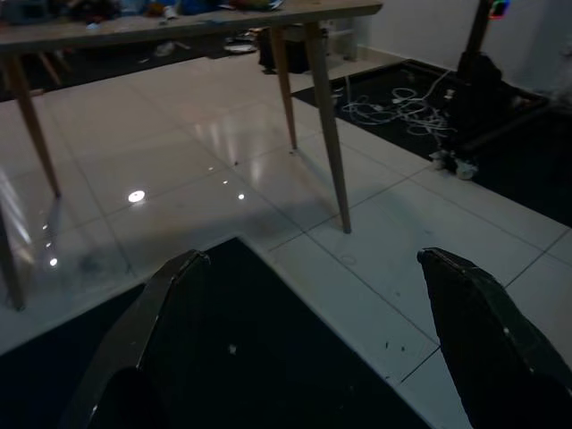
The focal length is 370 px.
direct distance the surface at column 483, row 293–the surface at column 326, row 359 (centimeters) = 88
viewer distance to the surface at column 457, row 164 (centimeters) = 145
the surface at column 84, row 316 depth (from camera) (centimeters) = 100
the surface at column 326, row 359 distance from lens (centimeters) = 89
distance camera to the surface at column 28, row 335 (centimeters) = 96
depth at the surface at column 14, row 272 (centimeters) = 99
